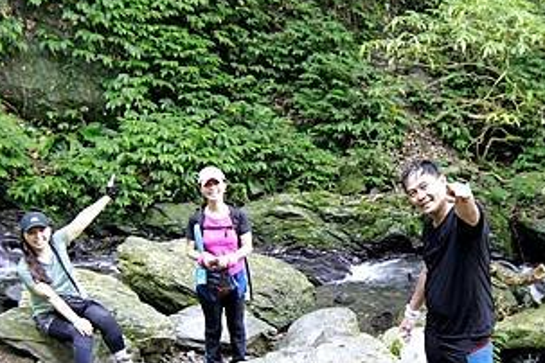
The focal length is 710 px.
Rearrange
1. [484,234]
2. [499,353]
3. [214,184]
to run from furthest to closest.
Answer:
[499,353] → [214,184] → [484,234]

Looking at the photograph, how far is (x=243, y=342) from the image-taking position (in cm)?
615

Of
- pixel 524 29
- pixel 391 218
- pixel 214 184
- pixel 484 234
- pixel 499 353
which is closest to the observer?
pixel 484 234

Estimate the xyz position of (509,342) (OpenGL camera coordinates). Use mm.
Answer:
(2447, -1660, -6999)

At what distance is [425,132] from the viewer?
13.0 metres

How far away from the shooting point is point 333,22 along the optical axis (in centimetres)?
1423

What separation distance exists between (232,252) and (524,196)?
7.30m

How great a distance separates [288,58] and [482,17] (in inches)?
205

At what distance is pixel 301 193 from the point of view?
38.2 ft

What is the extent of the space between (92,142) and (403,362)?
7113 millimetres

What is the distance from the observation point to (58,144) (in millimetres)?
11648

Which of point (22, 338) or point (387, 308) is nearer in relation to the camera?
point (22, 338)

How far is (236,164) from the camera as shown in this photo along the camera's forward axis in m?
11.6

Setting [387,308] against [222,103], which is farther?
[222,103]

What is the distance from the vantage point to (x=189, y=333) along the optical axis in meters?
7.00

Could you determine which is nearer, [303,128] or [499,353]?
[499,353]

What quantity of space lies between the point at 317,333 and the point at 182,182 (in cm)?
501

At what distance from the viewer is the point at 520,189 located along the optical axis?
37.3 feet

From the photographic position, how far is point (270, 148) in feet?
39.2

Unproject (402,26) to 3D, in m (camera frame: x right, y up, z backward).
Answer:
(2.64, 3.16, -14.34)

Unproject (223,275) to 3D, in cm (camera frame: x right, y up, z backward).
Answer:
(-37, -74, -560)

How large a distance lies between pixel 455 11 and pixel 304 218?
390cm

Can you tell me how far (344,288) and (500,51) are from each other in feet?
13.0
